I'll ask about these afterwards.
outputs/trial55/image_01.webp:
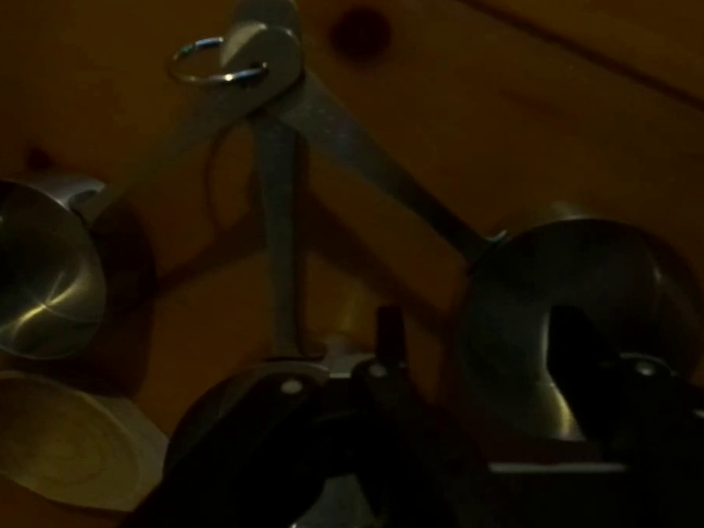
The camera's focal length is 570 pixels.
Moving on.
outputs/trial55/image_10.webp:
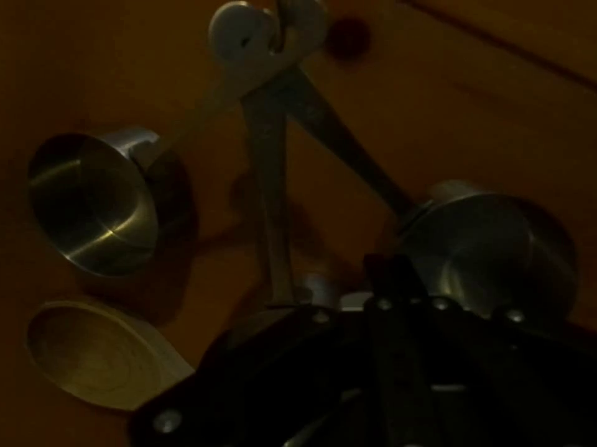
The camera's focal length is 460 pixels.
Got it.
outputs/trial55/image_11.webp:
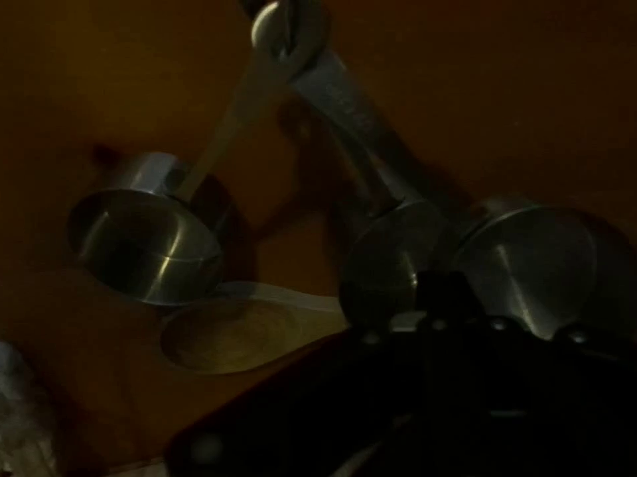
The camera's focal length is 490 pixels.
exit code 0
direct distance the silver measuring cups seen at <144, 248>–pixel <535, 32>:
20.2cm
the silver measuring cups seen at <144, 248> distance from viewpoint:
22.6cm
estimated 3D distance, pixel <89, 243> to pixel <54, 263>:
3.2cm
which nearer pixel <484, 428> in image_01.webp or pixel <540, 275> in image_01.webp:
pixel <540, 275> in image_01.webp
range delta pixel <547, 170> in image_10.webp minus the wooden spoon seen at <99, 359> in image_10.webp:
-5.0cm
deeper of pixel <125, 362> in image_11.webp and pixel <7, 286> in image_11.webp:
pixel <125, 362> in image_11.webp
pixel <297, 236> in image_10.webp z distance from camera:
20.9cm
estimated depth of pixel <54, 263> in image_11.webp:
23.1cm
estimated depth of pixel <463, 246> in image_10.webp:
17.9cm
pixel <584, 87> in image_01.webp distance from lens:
17.4cm
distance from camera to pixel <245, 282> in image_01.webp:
20.8cm
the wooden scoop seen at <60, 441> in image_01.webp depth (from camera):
23.4cm
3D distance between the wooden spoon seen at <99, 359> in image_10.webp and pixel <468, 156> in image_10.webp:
20.4cm
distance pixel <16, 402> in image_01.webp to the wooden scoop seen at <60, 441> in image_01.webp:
2.3cm
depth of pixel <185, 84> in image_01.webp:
19.1cm
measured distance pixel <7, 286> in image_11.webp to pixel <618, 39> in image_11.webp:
30.8cm
